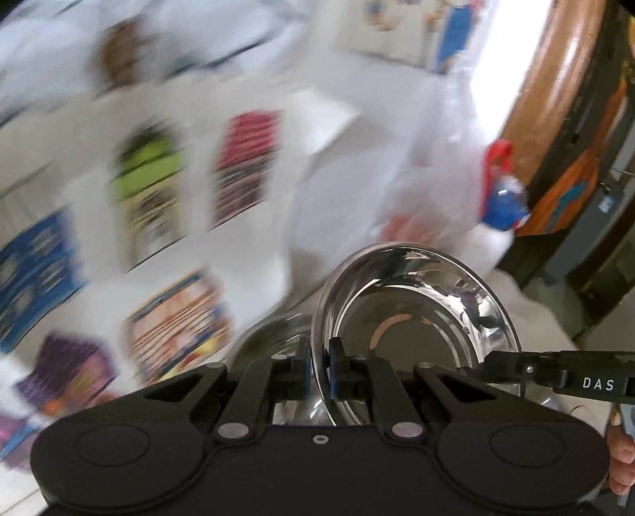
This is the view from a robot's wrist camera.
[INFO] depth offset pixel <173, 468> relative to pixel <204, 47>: -3.7 centimeters.
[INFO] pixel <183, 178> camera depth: 11.7 centimeters.
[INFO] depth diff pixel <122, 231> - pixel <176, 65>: 2.9 centimeters.
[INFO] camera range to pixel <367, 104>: 18.8 centimeters.
